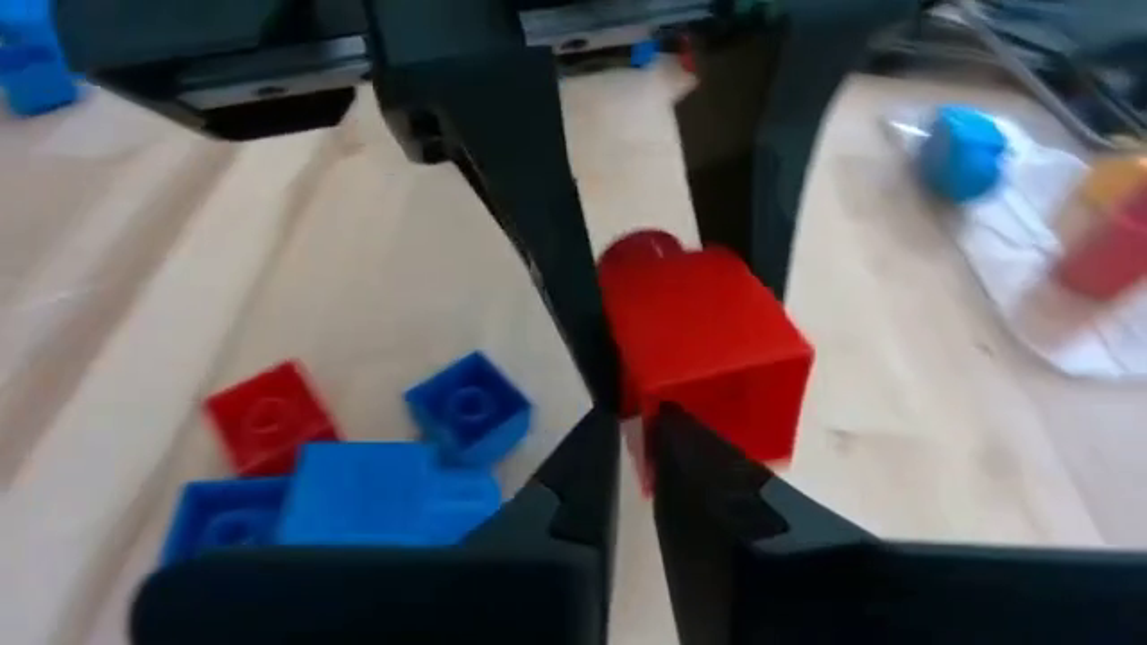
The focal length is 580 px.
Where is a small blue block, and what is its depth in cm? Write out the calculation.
Pixel: (377, 495)
Edge pixels: (289, 494), (499, 494)
Span in the image = 499 - 289 = 210 px
Physical span ~ 5.8 cm
Distance from the camera = focal length * physical span / span in the image = 580 * 5.8 / 210 = 16.0 cm
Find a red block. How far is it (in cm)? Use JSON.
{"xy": [269, 414], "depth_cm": 18.9}
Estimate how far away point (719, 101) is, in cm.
13.3
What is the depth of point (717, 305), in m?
0.113
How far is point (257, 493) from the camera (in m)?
0.168
